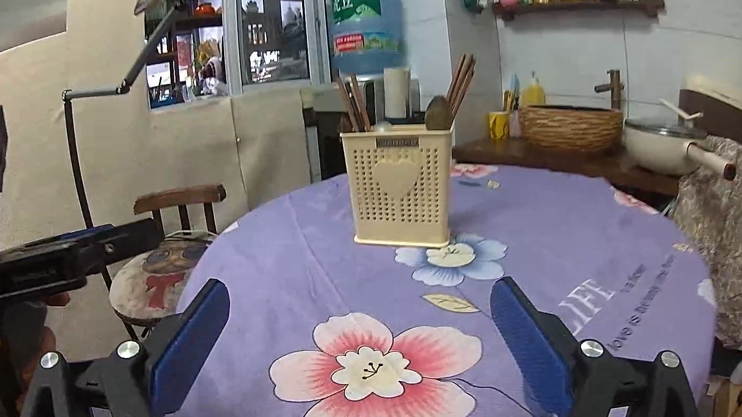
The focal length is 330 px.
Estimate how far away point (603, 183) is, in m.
0.550
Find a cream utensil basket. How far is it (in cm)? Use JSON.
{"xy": [398, 170], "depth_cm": 40.7}
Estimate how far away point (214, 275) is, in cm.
39.0
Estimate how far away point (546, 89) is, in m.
1.172
